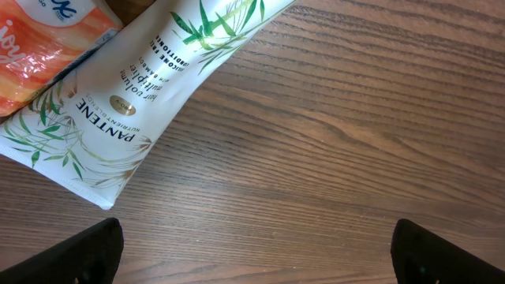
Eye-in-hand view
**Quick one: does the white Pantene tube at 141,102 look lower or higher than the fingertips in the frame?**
higher

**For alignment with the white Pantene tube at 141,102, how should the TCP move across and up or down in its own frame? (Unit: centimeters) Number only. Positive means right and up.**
[-5.4, 3.5]

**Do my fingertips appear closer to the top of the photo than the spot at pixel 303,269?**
yes

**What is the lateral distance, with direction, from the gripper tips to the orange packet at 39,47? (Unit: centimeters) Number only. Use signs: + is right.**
-9.7

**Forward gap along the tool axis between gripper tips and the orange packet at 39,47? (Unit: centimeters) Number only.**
5.2

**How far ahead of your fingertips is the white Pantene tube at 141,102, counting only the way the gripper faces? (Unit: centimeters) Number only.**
4.9

